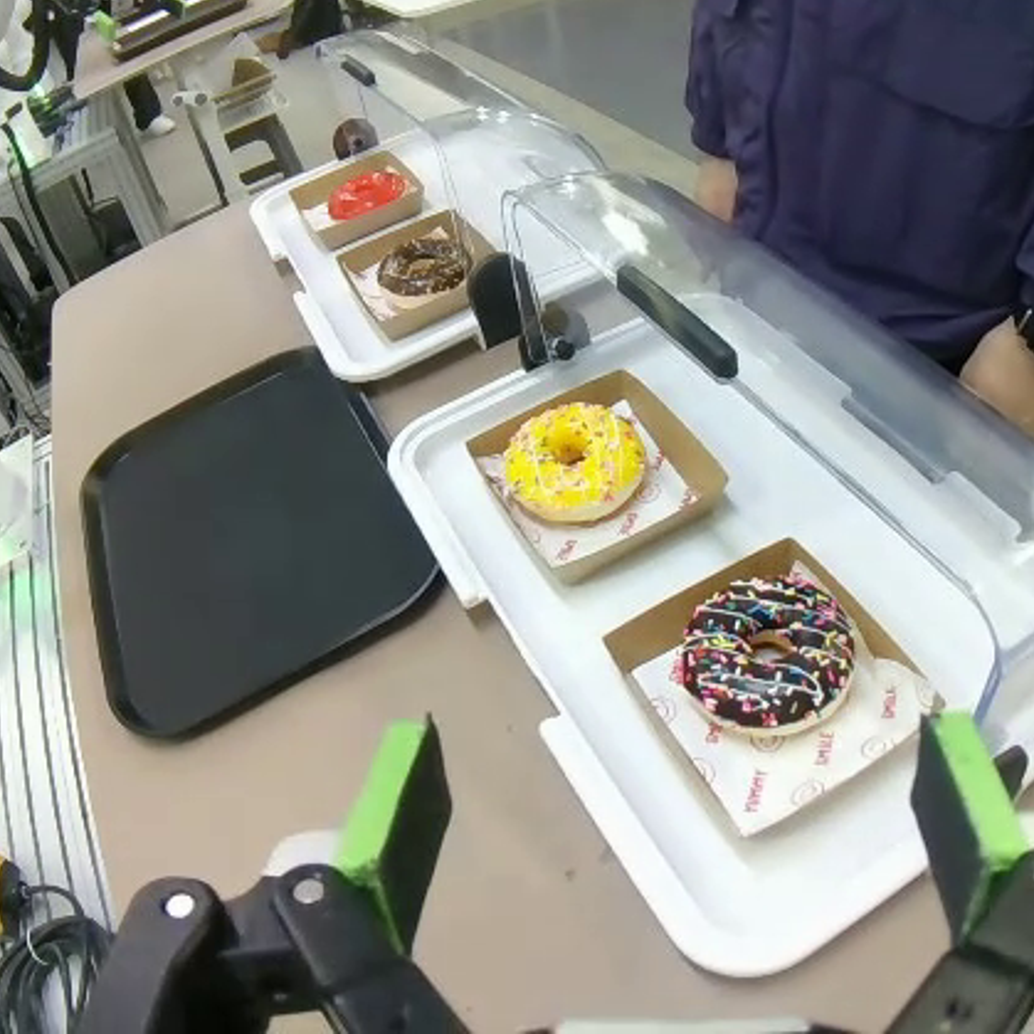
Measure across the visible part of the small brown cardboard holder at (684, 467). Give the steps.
Real size ≈ 13.2 cm
Opposite edges: (509, 517), (684, 426)
Apparent size = √((684 − 509)² + (517 − 426)²) = 197 px
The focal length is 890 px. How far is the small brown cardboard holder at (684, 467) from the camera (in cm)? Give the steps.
Distance from the camera = focal length × real size ÷ apparent size = 890 × 13.2 ÷ 197 = 59.6 cm
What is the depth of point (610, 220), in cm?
51.5
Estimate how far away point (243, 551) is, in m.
0.608
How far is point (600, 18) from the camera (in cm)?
389.8
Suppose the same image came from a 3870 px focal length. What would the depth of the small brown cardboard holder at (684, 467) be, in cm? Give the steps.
Distance from the camera = focal length × real size ÷ apparent size = 3870 × 13.2 ÷ 197 = 259.3 cm
